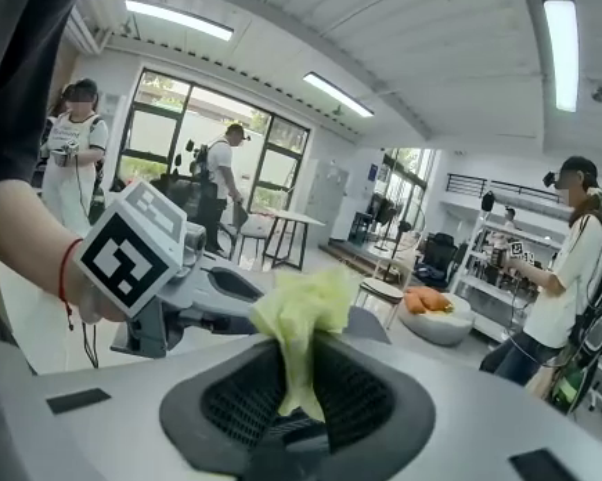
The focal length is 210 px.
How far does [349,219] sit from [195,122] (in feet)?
12.545

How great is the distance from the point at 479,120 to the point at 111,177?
608.7 cm

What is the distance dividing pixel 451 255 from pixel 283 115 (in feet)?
13.218

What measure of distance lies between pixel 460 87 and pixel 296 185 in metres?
3.468

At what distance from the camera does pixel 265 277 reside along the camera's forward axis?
2.479 m

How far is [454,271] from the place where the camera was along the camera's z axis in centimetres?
284.1

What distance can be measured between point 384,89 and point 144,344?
3.292m

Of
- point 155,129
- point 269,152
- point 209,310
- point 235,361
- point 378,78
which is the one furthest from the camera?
point 269,152

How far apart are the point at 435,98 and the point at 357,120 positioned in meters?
1.857

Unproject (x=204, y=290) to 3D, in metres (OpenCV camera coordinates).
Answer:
(-0.087, 0.046, 0.176)

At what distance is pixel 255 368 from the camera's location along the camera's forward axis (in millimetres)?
82

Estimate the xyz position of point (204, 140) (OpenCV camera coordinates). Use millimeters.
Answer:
(-1824, -1870, 3471)

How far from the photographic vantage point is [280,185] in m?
4.522

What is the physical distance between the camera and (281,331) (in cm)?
9.3

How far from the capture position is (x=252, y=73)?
9.455 ft

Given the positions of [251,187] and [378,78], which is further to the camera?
[251,187]

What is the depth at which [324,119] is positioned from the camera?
4.009 meters

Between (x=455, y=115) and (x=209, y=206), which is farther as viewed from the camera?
(x=455, y=115)

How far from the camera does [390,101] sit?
2.505 meters

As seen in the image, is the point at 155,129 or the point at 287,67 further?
the point at 155,129

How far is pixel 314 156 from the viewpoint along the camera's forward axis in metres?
4.335

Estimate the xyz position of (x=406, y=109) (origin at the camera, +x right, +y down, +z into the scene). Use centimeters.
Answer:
(162.3, -200.5, 267.7)

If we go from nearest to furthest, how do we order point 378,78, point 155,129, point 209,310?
point 209,310, point 378,78, point 155,129
